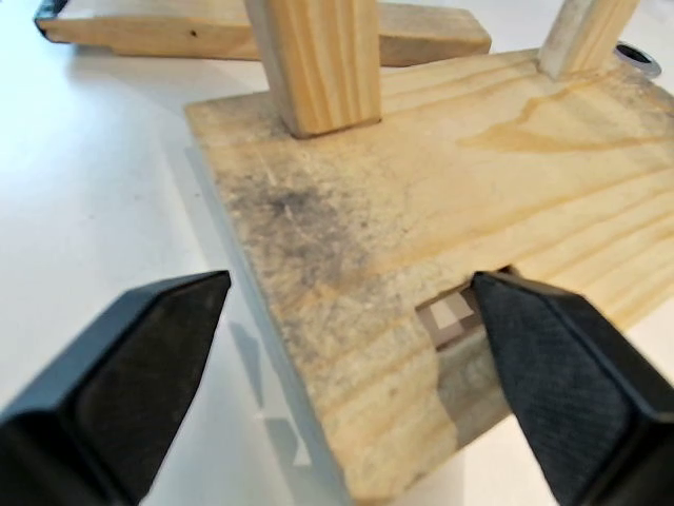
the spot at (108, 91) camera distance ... 184 millimetres
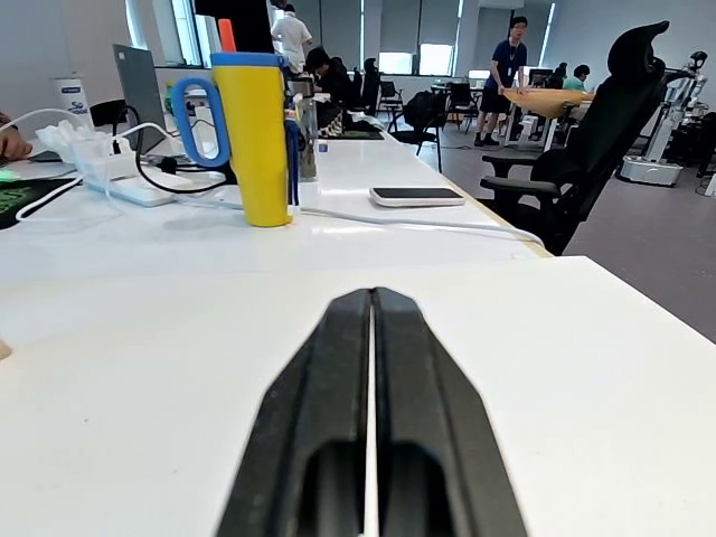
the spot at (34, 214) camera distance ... 519 millimetres
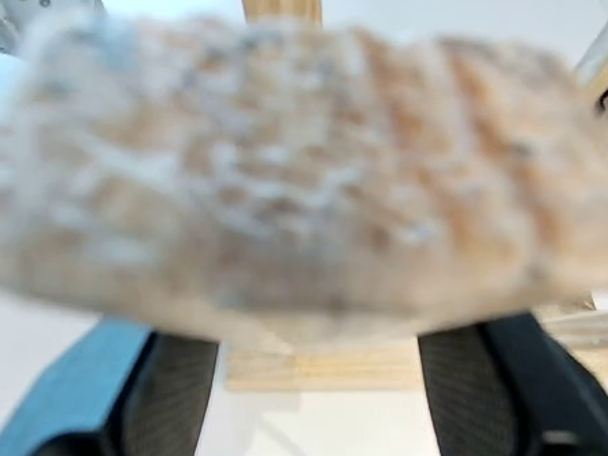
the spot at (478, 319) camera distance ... 67 millimetres
